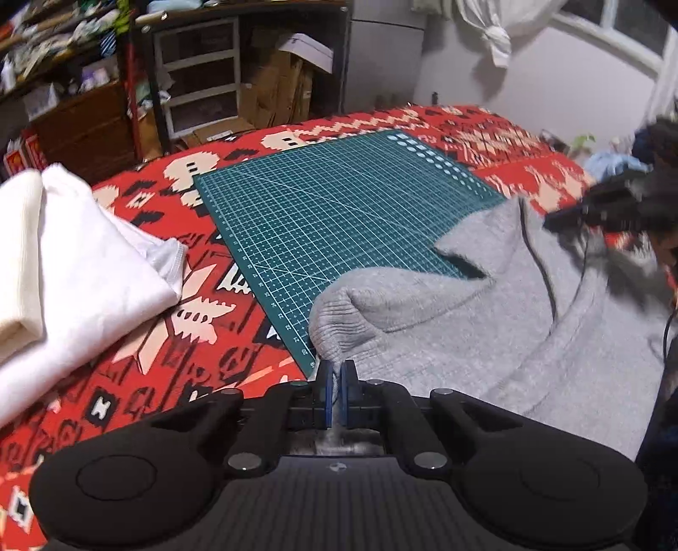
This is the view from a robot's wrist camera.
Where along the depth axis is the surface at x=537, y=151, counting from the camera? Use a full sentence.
In camera coordinates, the surface at x=537, y=151 has a depth of 45.8 centimeters.

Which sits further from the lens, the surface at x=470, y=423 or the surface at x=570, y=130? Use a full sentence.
Of the surface at x=570, y=130 and the surface at x=470, y=423, the one with the larger depth is the surface at x=570, y=130.

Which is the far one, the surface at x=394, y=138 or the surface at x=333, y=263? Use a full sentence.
Comparing the surface at x=394, y=138 with the surface at x=333, y=263, the object at greater depth is the surface at x=394, y=138.

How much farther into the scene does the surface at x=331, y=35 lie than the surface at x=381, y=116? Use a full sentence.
The surface at x=331, y=35 sits deeper in the scene than the surface at x=381, y=116, by 77.2 centimeters.

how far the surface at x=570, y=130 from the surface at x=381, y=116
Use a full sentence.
The distance from the surface at x=570, y=130 to the surface at x=381, y=116 is 125.6 centimeters.

